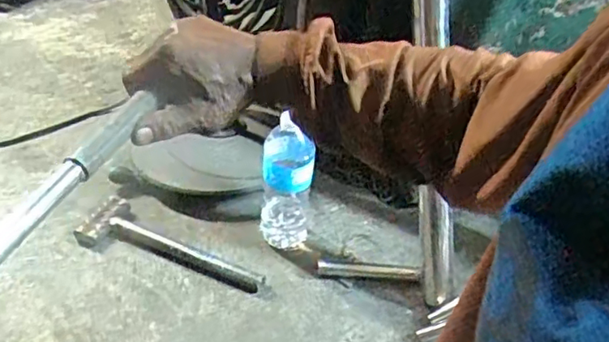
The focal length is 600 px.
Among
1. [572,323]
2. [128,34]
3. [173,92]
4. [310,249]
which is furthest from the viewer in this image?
[128,34]

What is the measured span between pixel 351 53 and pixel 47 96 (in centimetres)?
105.8

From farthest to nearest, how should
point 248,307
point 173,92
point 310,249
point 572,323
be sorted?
point 310,249
point 248,307
point 173,92
point 572,323

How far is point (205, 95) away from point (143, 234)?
598mm

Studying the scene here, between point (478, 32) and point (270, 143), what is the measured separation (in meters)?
0.381

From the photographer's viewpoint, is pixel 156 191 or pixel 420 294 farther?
pixel 156 191

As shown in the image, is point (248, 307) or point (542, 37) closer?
point (248, 307)

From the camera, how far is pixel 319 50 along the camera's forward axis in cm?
47.0

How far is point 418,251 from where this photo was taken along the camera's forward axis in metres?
1.031

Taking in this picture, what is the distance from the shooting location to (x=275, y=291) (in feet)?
3.131

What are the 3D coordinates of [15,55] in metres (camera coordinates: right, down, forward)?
(-0.724, -0.289, 1.486)

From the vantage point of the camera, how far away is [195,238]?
1.021 meters

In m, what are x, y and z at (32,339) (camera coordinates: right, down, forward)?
(-0.396, 0.246, 0.859)

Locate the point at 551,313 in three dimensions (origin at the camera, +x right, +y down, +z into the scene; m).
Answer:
(0.065, 0.038, 0.160)

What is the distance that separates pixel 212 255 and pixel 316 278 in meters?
0.177

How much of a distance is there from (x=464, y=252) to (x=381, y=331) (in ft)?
0.814

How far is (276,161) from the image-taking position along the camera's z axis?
3.079ft

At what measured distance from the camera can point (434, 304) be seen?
96.9 centimetres

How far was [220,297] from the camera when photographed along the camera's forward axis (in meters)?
0.941

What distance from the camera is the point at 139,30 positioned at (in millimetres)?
1657

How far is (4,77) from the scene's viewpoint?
4.639 ft

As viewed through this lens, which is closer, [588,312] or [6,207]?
[588,312]

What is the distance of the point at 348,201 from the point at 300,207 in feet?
0.384
